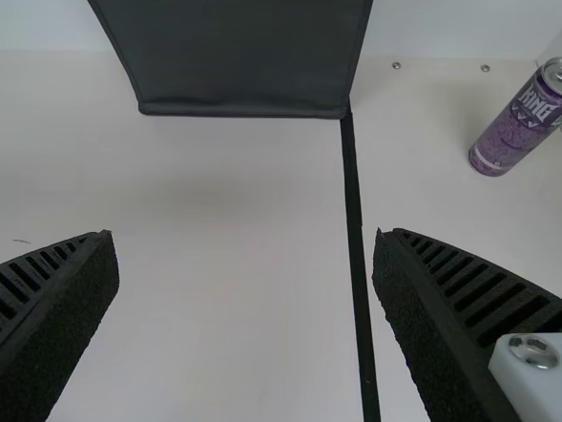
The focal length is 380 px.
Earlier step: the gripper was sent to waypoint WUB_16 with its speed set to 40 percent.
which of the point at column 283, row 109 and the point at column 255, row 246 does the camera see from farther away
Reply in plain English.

Probably the point at column 283, row 109.

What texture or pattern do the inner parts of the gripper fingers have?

Ridged, with parallel black slats

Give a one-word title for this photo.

Gripper

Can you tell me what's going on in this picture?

A black ridged gripper is open over a pale surface with a black line running along it, a dark panel at the top and a purple can at the upper right.

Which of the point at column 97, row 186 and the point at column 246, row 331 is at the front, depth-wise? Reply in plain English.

the point at column 246, row 331

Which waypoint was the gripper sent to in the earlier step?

The gripper was sent to waypoint WUB_16.

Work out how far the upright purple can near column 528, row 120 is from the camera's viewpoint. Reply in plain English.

That's 41.4 cm.

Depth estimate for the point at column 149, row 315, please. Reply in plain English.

Approximately 41.7 cm.

